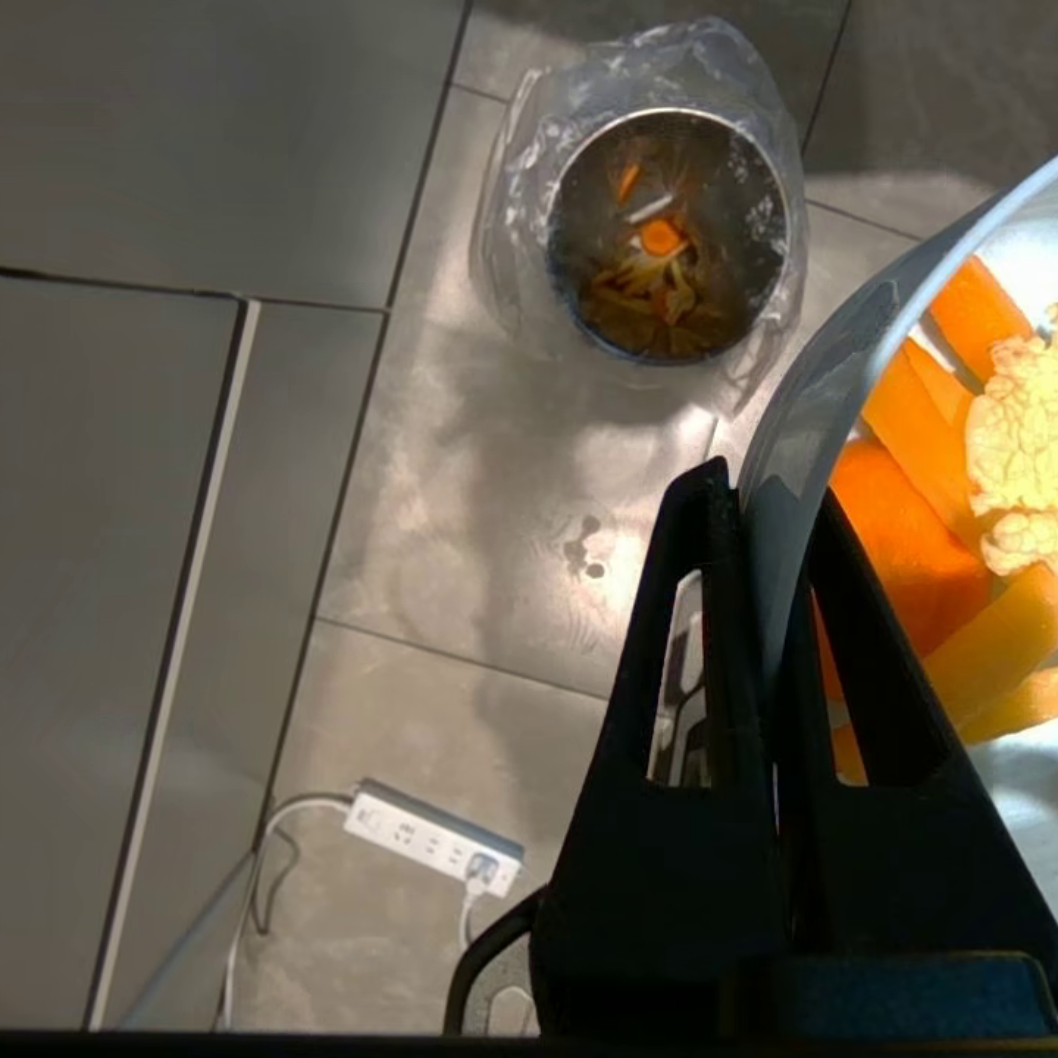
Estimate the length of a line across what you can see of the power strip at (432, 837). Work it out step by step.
True span ≈ 20.8 cm
Opposite edges: (352, 802), (516, 874)
Span in the image = √((516 − 352)² + (874 − 802)²) = 179 px
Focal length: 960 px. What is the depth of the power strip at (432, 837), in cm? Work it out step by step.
Depth = focal length × true span ÷ span in the image = 960 × 20.8 ÷ 179 = 111.6 cm
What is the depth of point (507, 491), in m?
1.05
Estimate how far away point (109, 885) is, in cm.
64.9
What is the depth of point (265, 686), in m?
0.90
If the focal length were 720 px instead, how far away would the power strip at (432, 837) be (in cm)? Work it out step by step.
Depth = focal length × true span ÷ span in the image = 720 × 20.8 ÷ 179 = 83.7 cm
